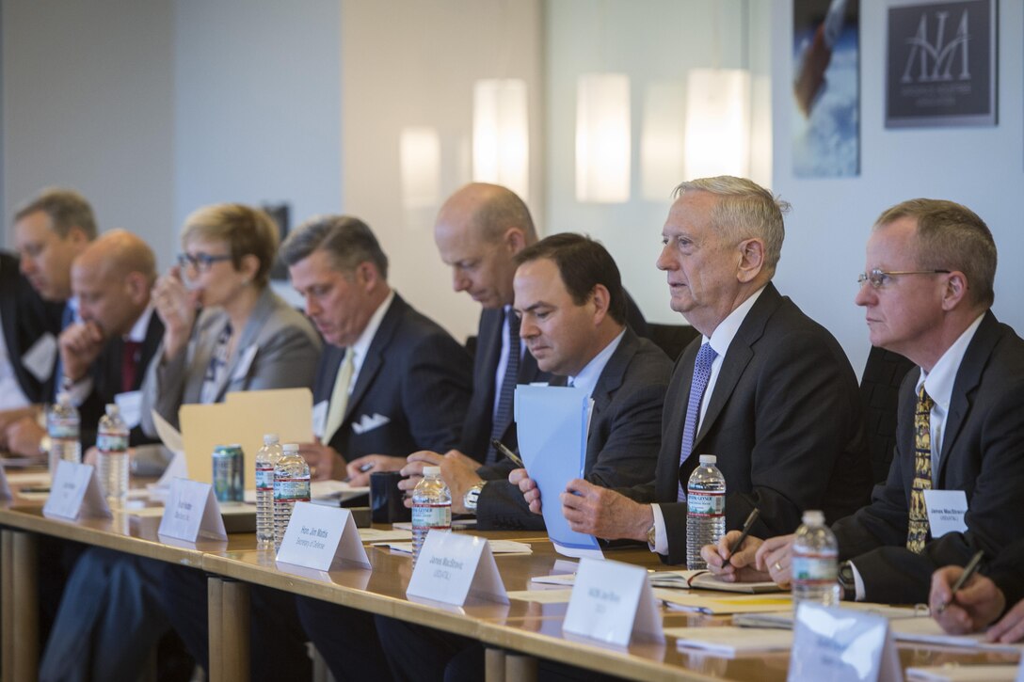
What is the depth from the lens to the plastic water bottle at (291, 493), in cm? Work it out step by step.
Edges: (282, 446), (281, 542)
Physical size across the line of sight ~ 22.2 cm
Apparent size = sqrt((282 - 281)**2 + (542 - 446)**2) = 96 px
Focal length ~ 2850 px
Distance from the camera = focal length * physical size / apparent size = 2850 * 22.2 / 96 = 659.1 cm
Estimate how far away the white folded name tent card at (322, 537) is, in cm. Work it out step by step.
Edges: (275, 558), (368, 558)
Physical size across the line of sight ~ 19.8 cm
Apparent size = 368 - 275 = 93 px
Distance from the camera = focal length * physical size / apparent size = 2850 * 19.8 / 93 = 606.8 cm
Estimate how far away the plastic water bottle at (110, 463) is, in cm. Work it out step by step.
Edges: (113, 403), (112, 509)
Physical size across the line of sight ~ 32.0 cm
Apparent size = sqrt((113 - 112)**2 + (509 - 403)**2) = 106 px
Distance from the camera = focal length * physical size / apparent size = 2850 * 32.0 / 106 = 860.4 cm
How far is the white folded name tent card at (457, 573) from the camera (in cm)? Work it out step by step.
Edges: (406, 595), (507, 595)
Physical size across the line of sight ~ 18.6 cm
Apparent size = 507 - 406 = 101 px
Distance from the camera = focal length * physical size / apparent size = 2850 * 18.6 / 101 = 524.9 cm
